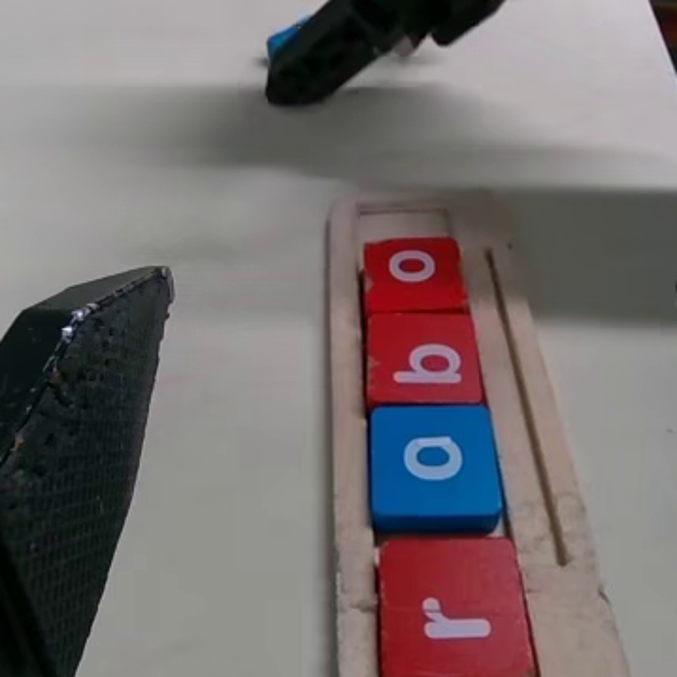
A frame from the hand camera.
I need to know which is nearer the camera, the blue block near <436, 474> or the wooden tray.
the wooden tray
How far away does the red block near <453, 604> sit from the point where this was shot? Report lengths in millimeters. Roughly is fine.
158 mm
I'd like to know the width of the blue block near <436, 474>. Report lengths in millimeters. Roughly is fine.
31 mm
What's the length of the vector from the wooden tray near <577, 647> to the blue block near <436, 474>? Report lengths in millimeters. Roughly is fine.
47 mm
